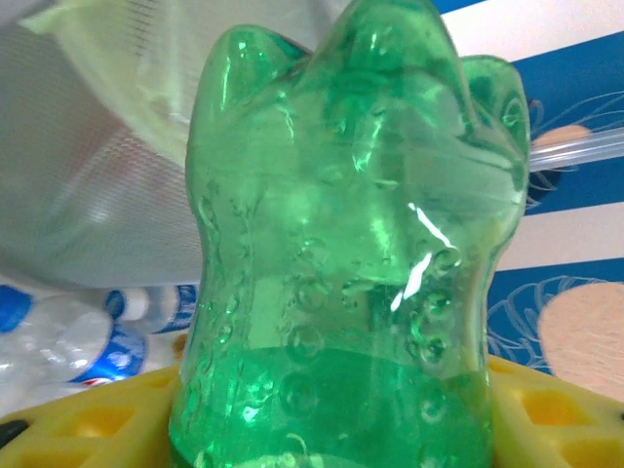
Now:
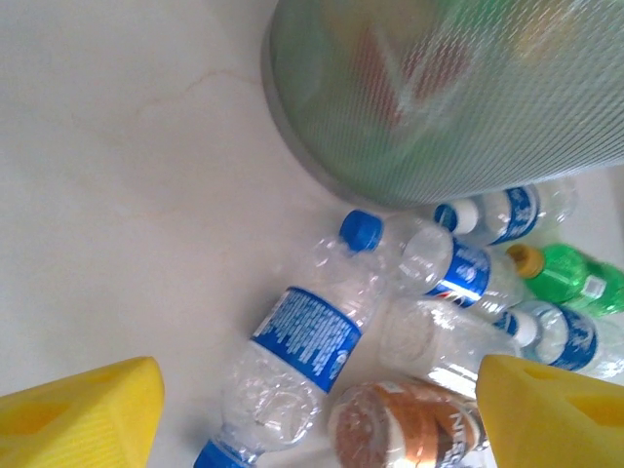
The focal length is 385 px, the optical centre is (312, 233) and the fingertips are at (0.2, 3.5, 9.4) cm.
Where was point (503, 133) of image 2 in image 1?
[150, 242]
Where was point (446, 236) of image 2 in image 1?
[105, 322]
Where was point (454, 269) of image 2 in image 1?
[106, 355]
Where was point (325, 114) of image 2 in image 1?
out of view
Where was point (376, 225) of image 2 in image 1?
[22, 304]
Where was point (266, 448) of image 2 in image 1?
out of view
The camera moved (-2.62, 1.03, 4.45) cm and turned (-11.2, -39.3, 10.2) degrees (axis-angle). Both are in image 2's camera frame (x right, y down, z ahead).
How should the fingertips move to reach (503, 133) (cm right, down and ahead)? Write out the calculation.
Same point in image 1: (150, 242)
Lens distortion: small
With the camera's turn undone = (150, 242) rotated by (11.2, 39.3, -10.2) degrees = (422, 168)
Disparity in x = 422 − 503 = -81 px
Pixels from centre = 422 − 312 = 110 px
Depth = (focal length × move right − pixels from centre × move ahead) / disparity = (385 × (-2.62) − 110 × 4.45) / (-81) = (-1008.7 − 489.5) / (-81) = -1498.2 / (-81) = 18.5 cm
Right of the camera ≈ 9.3 cm
Down from the camera ≈ -4.9 cm
Offset = (right, down, depth) − fingertips = (9.3, -4.9, 18.5) − (0.2, 3.5, 9.4) = (9.1, -8.4, 9.1) cm
Between the fingers? no
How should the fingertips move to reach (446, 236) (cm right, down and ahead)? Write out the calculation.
Same point in image 1: (105, 322)
Lens distortion: small
With the camera's turn undone = (105, 322) rotated by (11.2, 39.3, -10.2) degrees = (398, 247)
Disparity in x = 398 − 446 = -48 px
Pixels from centre = 398 − 312 = 86 px
Depth = (focal length × move right − pixels from centre × move ahead) / disparity = (385 × (-2.62) − 86 × 4.45) / (-48) = (-1008.7 − 382.7) / (-48) = -1391.4 / (-48) = 29.0 cm
Right of the camera = (x − centre x) × depth / focal length = (446 − 312) × 29.0 / 385 = 10.1 cm
Down from the camera = (y − centre y) × depth / focal length = (236 − 233) × 29.0 / 385 = 0.2 cm
Offset = (right, down, depth) − fingertips = (10.1, 0.2, 29.0) − (0.2, 3.5, 9.4) = (9.9, -3.3, 19.6) cm
Between the fingers? no
